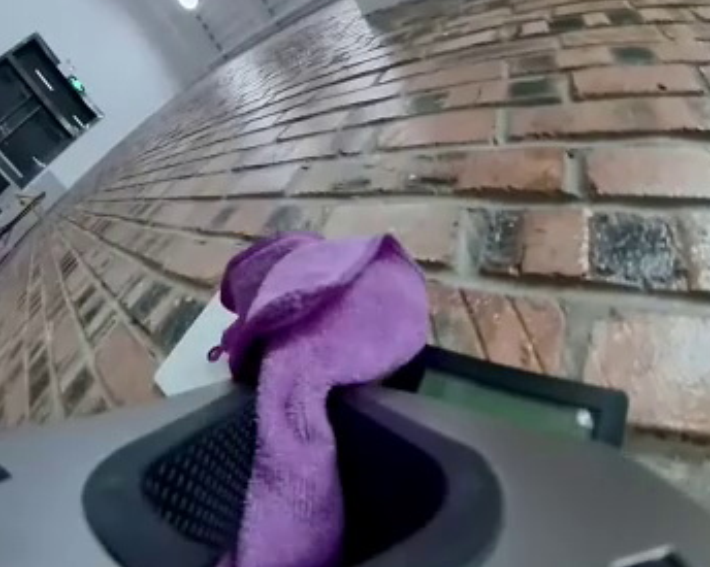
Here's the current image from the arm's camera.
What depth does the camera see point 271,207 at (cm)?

30.0 cm.

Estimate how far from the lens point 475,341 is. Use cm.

14.7 cm.

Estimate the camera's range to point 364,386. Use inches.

4.1 in.

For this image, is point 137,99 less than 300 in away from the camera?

Yes.

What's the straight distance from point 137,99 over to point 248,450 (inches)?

246.9 in.

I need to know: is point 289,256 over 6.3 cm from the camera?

Yes.

